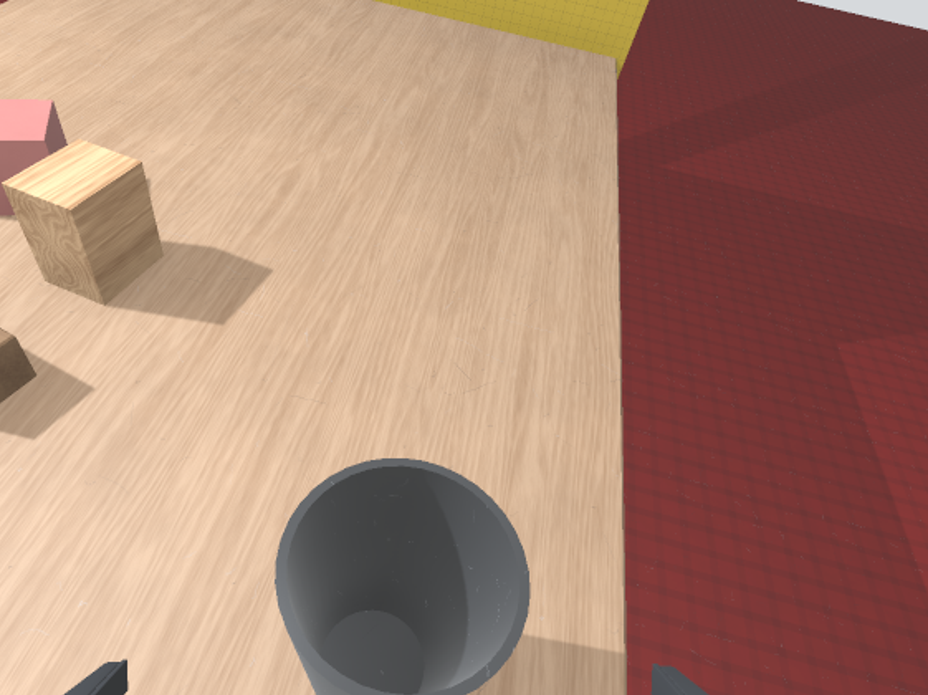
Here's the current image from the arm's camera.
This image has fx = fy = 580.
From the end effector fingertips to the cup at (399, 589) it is 12.7cm.
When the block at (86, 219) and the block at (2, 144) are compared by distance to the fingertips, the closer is the block at (86, 219).
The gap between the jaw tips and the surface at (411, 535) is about 9.6cm.
